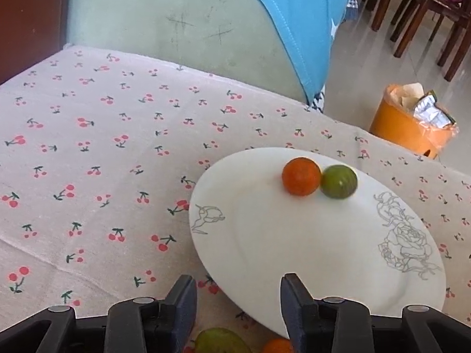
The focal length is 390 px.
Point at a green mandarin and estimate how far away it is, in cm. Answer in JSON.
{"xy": [338, 182], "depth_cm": 32.4}
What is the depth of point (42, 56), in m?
0.40
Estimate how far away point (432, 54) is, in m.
2.40
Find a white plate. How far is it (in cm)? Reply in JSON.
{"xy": [292, 247], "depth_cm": 27.7}
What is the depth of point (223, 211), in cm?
27.7
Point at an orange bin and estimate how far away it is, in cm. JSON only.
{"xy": [413, 124], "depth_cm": 77.0}
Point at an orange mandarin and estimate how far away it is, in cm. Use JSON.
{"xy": [300, 175], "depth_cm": 31.4}
